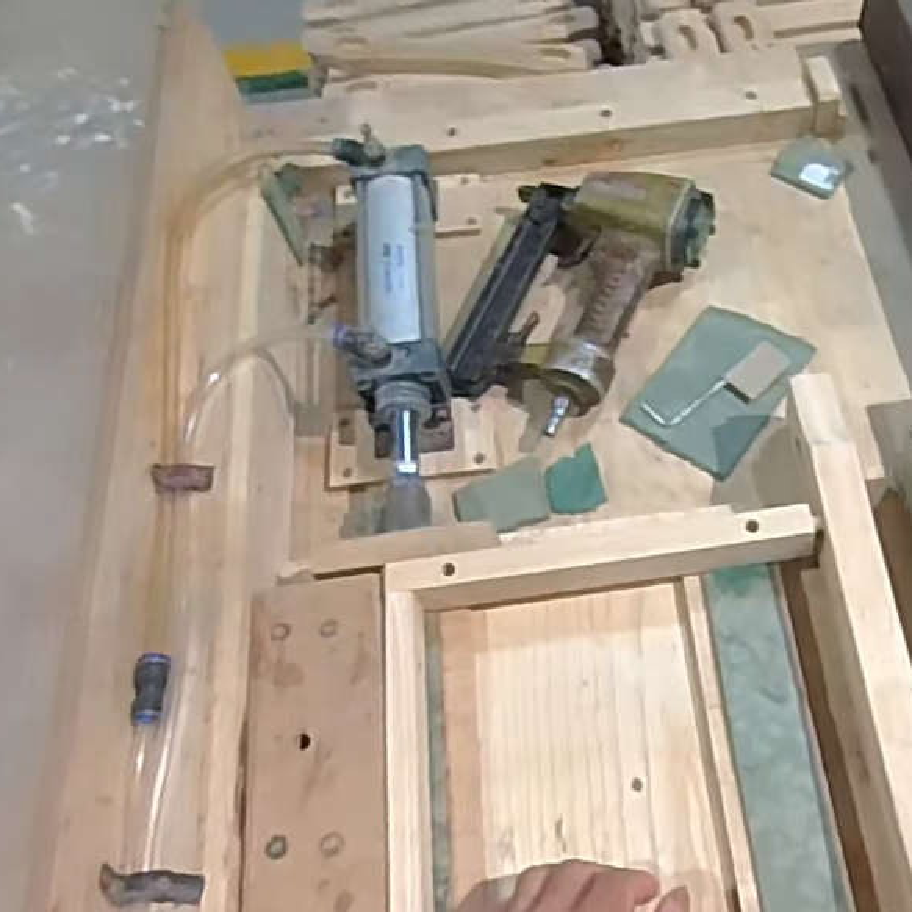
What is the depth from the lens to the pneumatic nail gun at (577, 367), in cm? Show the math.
Edges: (672, 175), (545, 435)
Actual span across the line of sight ≈ 22.4 cm
Apparent span = √((672 - 545)² + (435 - 175)²) = 289 px
Focal length ≈ 940 px
Distance = focal length × actual span / apparent span = 940 × 22.4 / 289 = 72.9 cm
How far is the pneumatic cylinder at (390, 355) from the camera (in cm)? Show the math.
Edges: (366, 127), (397, 530)
Actual span across the line of sight ≈ 29.9 cm
Apparent span = √((397 - 366)² + (530 - 127)²) = 404 px
Distance = focal length × actual span / apparent span = 940 × 29.9 / 404 = 69.6 cm
